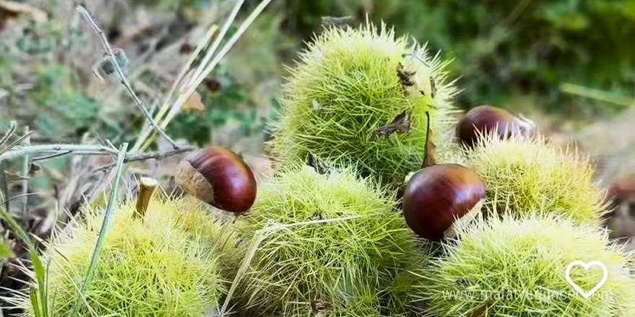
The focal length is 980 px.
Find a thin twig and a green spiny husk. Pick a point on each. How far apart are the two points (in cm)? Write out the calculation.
Thin twig: at (123, 76), depth ≈ 39.7 cm
Green spiny husk: at (364, 103), depth ≈ 39.6 cm
Gap across the image ≈ 9.8 cm
Depth gap = 39.7 - 39.6 = 0.1 cm
Distance = √(gap across the image² + depth gap²) = √(9.8² + 0.1²) = 9.8 cm
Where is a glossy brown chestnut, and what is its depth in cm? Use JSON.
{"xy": [441, 199], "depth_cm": 34.4}
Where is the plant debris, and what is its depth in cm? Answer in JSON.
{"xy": [395, 126], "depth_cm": 38.5}
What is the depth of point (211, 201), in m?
0.370
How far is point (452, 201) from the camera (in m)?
0.344
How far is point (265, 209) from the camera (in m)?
0.365
